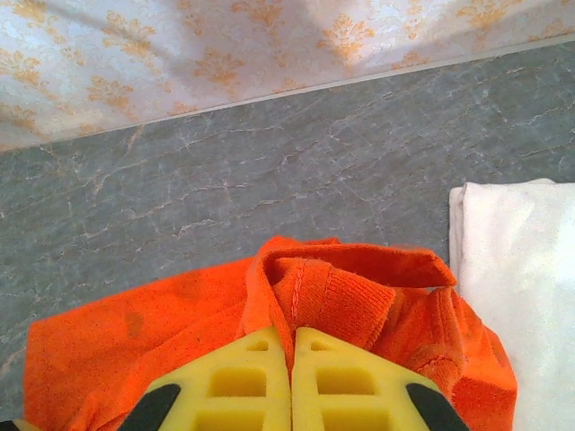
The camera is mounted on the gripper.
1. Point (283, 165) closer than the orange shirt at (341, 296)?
no
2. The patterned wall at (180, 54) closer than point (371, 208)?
no
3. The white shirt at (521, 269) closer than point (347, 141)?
yes
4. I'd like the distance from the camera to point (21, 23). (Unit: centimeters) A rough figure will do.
34 cm
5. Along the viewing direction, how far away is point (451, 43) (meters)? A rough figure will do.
0.37 m
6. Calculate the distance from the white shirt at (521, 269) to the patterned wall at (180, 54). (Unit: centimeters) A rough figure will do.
38 cm
